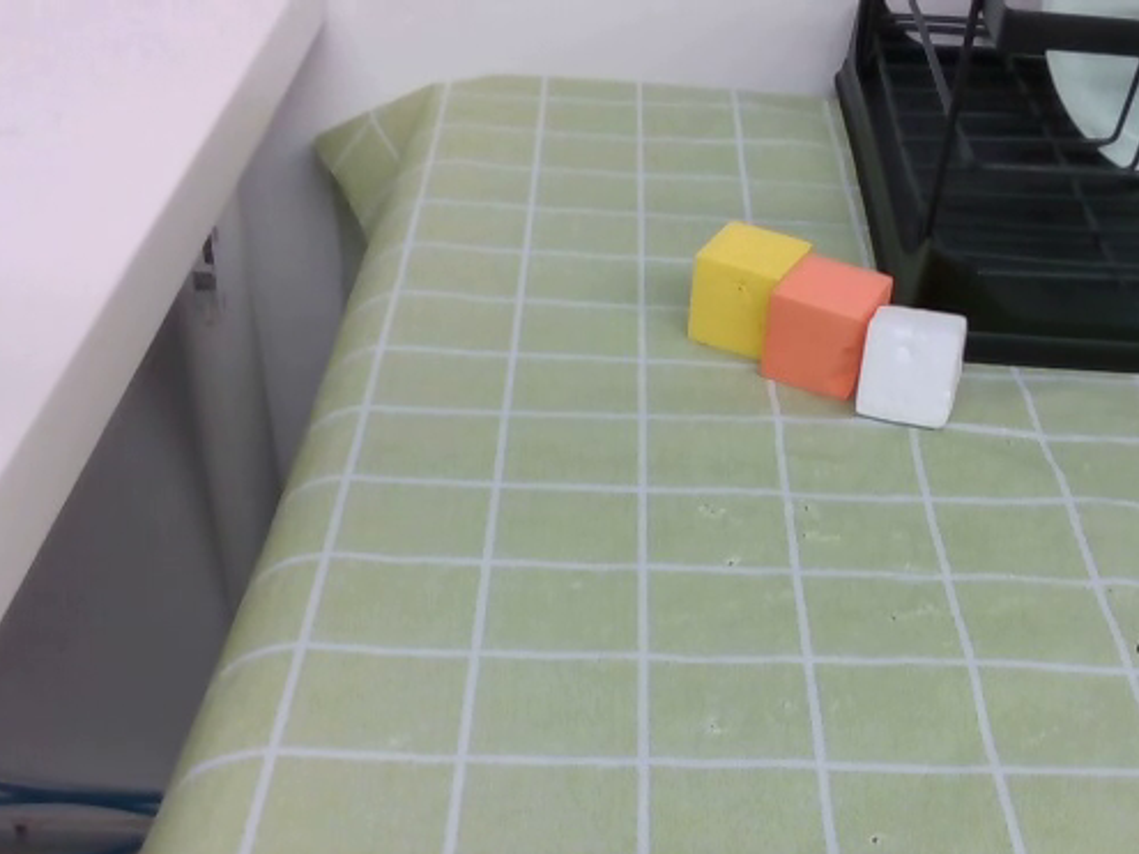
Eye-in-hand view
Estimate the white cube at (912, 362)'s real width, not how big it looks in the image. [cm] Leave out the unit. 3.4
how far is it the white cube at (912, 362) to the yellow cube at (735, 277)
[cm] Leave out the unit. 7.6
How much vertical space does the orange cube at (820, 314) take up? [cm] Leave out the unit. 3.7
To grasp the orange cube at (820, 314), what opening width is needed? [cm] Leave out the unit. 3.6
